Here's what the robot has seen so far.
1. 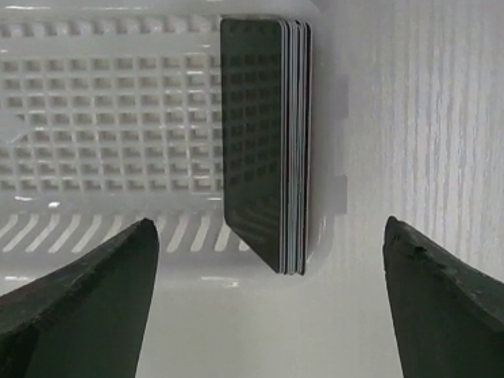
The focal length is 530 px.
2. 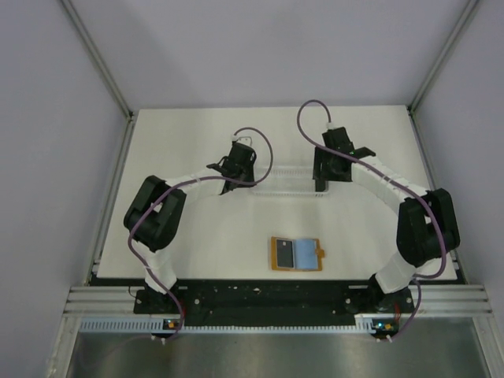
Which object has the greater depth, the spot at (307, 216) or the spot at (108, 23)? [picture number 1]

Farther: the spot at (108, 23)

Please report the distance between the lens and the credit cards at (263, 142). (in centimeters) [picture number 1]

Its depth is about 17.9 centimetres.

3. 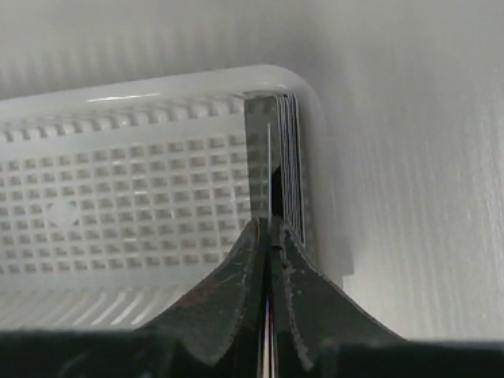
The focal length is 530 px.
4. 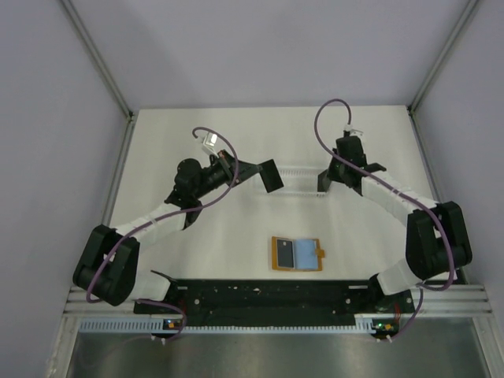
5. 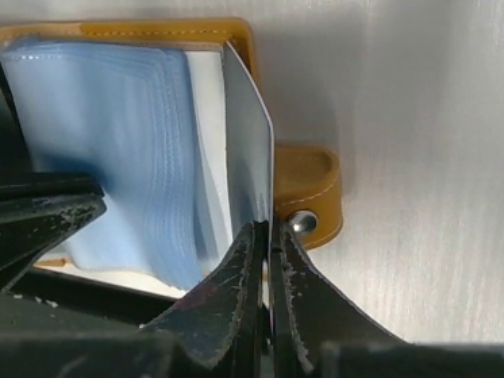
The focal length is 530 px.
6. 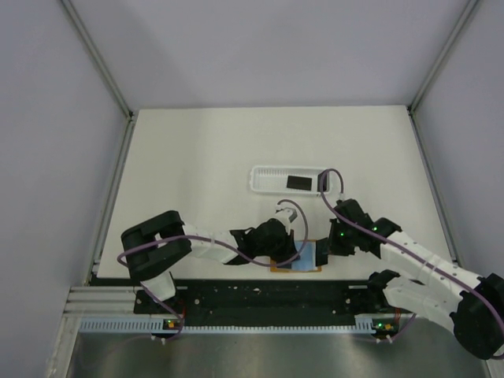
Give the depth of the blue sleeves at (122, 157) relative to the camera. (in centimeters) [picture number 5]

About 18.6 centimetres from the camera.

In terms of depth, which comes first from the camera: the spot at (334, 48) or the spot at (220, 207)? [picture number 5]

It's the spot at (334, 48).

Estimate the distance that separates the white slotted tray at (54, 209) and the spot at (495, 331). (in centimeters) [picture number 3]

Roughly 20.8 centimetres in a straight line.

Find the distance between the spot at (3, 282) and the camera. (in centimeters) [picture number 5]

19.4 centimetres.

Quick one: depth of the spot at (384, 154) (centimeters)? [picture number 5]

The camera is 15.5 centimetres from the spot at (384, 154).

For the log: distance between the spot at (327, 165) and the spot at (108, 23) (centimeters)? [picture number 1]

Straight line: 10.5 centimetres.

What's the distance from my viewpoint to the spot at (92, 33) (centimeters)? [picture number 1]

Looks like 21.2 centimetres.

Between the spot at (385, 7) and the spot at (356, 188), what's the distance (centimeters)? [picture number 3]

I'd say 7.6 centimetres.

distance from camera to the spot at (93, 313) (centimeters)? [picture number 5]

26.7 centimetres from the camera.

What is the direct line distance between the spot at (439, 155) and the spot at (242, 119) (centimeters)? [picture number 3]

8.4 centimetres or so.

